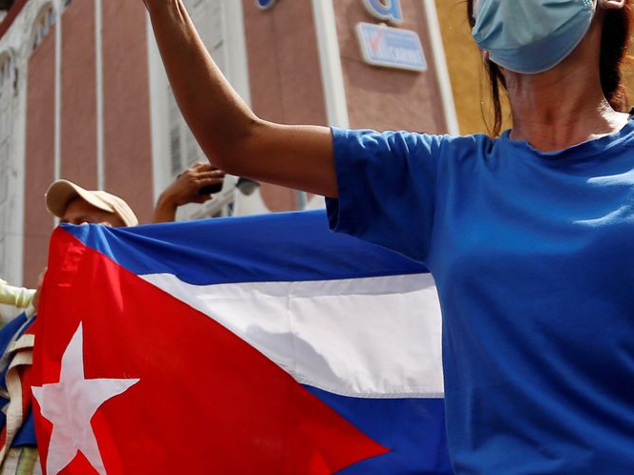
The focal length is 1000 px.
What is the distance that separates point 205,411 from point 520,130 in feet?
4.63

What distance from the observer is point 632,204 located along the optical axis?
152 cm

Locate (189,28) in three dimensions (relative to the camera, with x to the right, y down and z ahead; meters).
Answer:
(-0.22, -0.36, 1.70)

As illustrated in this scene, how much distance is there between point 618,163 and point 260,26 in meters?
13.8

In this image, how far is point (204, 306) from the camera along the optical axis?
3051mm

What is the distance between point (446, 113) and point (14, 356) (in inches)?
476

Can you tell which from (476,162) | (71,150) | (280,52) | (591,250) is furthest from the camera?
(71,150)

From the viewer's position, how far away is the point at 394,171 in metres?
1.77

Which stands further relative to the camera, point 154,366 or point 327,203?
point 154,366

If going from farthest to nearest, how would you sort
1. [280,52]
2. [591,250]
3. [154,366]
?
[280,52] > [154,366] > [591,250]

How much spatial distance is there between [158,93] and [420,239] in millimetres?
15464

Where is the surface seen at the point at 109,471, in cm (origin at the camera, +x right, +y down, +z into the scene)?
(-60, 68, 284)

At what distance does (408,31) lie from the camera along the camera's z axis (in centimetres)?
1502

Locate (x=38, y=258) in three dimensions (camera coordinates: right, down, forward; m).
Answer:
(-5.78, 0.43, 20.18)

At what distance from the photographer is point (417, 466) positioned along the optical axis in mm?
2703

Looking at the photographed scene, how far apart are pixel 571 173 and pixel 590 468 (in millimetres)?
484

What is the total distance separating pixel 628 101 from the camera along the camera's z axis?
2044mm

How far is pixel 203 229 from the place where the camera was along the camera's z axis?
3226 millimetres

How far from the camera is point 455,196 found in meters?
1.70

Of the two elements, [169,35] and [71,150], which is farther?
[71,150]

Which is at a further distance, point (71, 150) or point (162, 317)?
point (71, 150)

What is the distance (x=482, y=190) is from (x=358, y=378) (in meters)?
1.29

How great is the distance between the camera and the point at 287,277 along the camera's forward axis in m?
3.09
